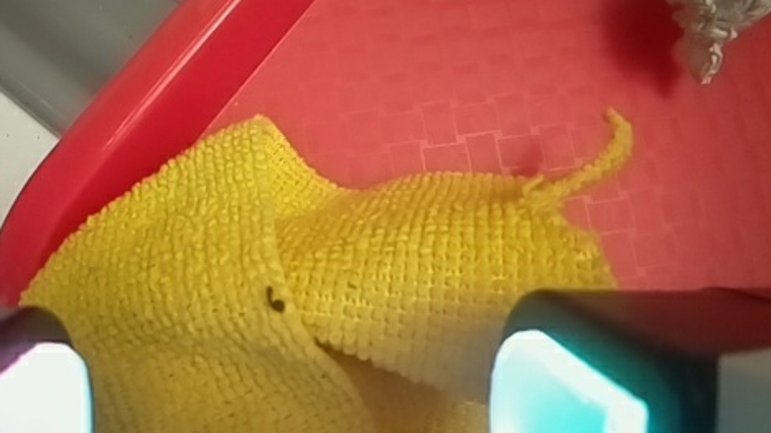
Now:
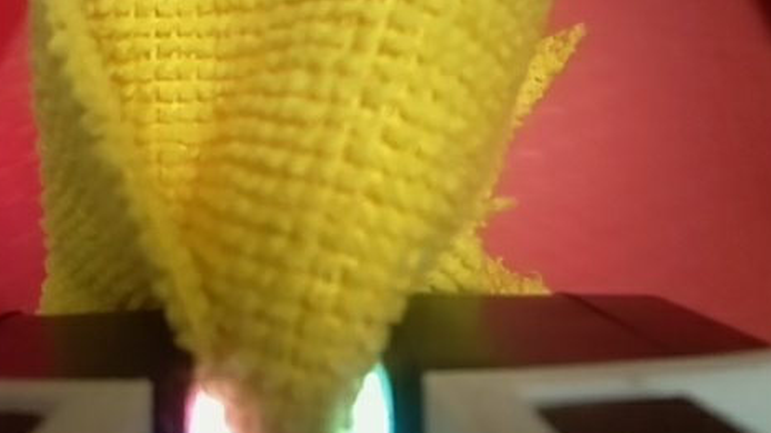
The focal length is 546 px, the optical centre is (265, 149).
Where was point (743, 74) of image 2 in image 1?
out of view
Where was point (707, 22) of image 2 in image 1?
out of view
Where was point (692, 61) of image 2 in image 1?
out of view
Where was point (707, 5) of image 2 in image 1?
out of view
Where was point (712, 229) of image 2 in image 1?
out of view
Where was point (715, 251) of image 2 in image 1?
out of view
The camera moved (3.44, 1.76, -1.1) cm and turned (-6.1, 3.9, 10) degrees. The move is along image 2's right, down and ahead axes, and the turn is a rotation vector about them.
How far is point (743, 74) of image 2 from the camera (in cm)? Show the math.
Match in image 1: out of view, so can't triangulate
Estimated depth ≈ 13.0 cm
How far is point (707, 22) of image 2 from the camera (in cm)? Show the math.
Match in image 1: out of view, so can't triangulate
Estimated depth ≈ 13.1 cm
